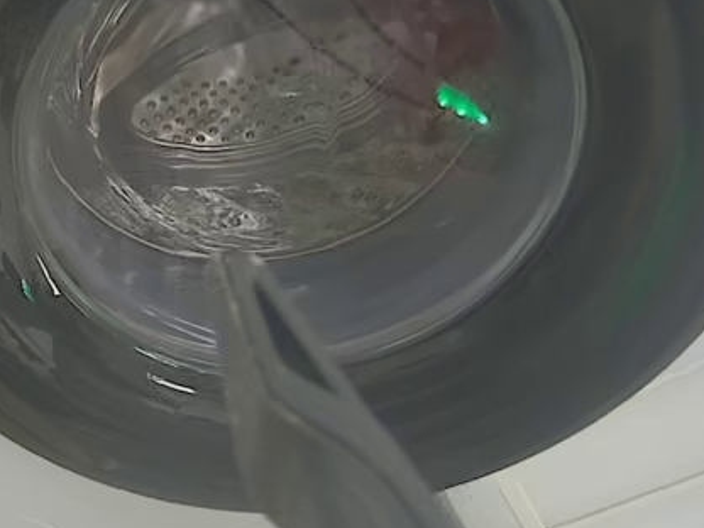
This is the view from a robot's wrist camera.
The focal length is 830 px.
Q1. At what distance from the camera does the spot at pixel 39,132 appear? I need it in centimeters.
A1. about 46.4 cm

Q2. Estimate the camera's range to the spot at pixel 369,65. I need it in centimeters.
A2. about 50.7 cm

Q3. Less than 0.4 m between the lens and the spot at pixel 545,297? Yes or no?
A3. no

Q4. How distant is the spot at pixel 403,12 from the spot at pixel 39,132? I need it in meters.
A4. about 0.215 m

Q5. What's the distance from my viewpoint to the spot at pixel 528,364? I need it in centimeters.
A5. about 57.0 cm

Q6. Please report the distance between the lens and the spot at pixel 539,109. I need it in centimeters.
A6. about 50.4 cm

